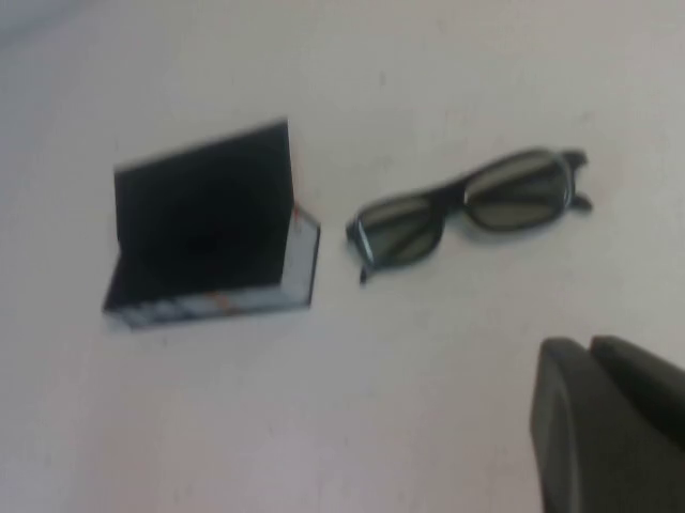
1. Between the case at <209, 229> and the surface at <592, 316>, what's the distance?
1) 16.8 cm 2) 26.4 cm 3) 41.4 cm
2) 26.4 cm
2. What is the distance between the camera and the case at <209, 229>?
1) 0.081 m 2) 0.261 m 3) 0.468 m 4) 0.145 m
3) 0.468 m
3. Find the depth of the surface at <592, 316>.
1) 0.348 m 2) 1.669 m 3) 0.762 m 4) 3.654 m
1) 0.348 m
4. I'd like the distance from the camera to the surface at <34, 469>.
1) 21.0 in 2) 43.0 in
1) 21.0 in
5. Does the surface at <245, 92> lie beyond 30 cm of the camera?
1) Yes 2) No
1) Yes
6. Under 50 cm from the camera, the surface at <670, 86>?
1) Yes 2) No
1) Yes
